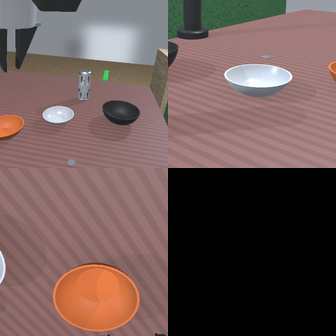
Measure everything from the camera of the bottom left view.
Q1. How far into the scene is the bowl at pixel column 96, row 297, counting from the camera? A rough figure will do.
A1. 47 centimeters, roughly.

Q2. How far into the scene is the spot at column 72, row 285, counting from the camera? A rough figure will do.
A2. 46 centimeters, roughly.

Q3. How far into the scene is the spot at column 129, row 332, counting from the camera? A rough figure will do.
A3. 50 centimeters, roughly.

